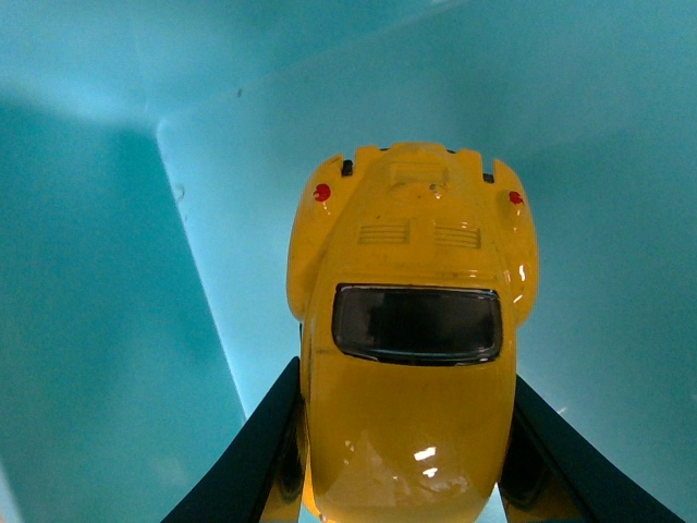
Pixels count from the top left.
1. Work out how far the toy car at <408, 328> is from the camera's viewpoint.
6.7 centimeters
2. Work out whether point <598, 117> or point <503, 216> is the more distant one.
point <598, 117>
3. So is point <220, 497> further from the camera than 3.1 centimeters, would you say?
yep
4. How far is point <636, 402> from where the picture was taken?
16.4 centimeters
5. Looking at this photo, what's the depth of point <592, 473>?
6.3 centimeters
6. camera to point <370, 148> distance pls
7.8 centimeters
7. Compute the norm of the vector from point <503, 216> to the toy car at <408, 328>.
2.7 centimeters
